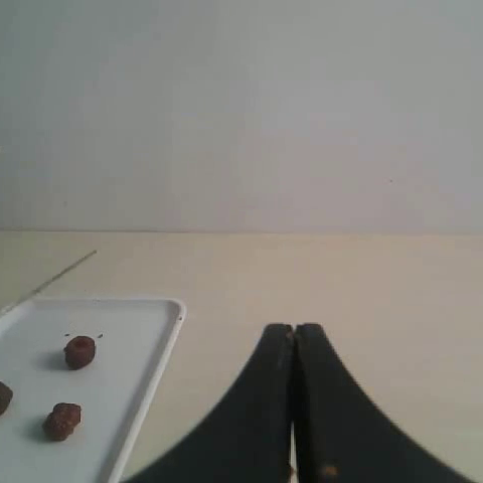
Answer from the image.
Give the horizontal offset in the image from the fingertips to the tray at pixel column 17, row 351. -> left by 248 mm
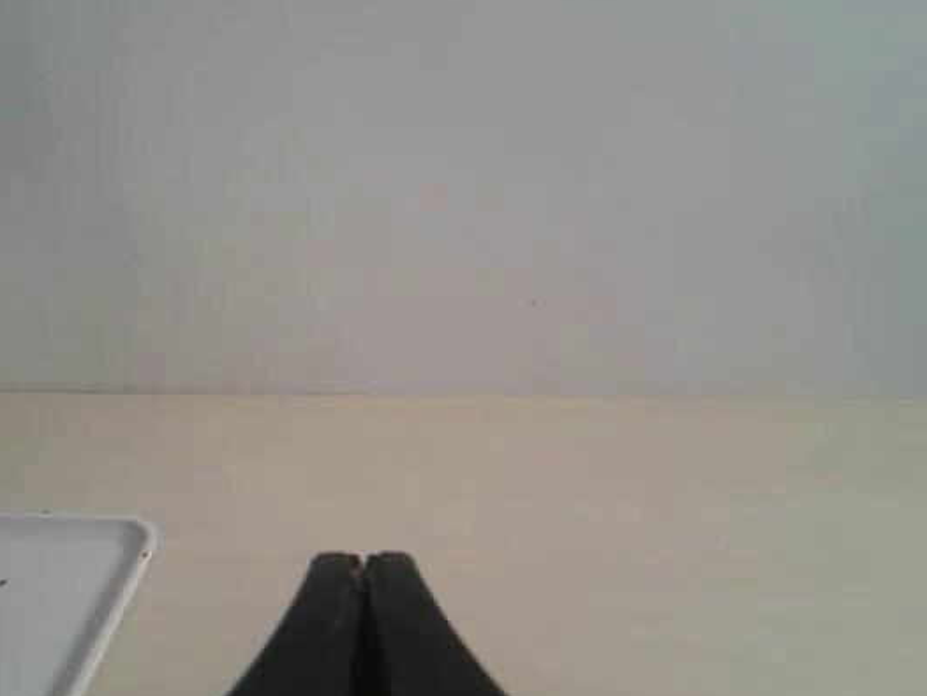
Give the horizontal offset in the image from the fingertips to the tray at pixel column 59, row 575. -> left by 162 mm
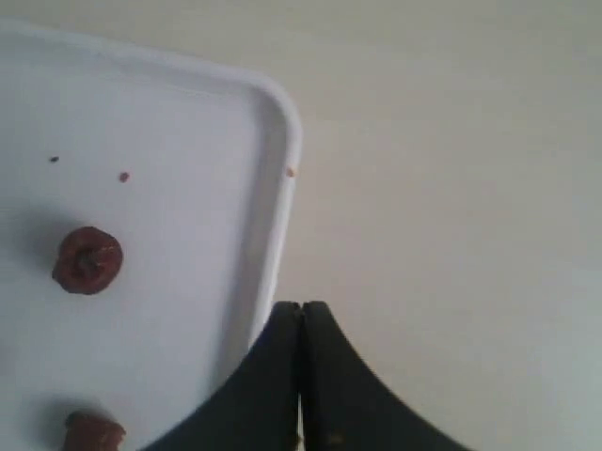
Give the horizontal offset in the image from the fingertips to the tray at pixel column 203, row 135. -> left by 43 mm
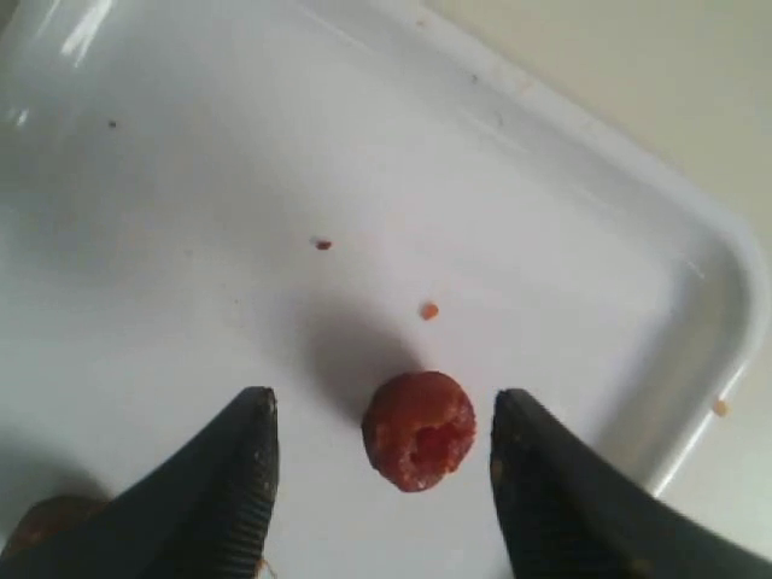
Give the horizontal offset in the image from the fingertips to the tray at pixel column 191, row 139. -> left by 46 mm
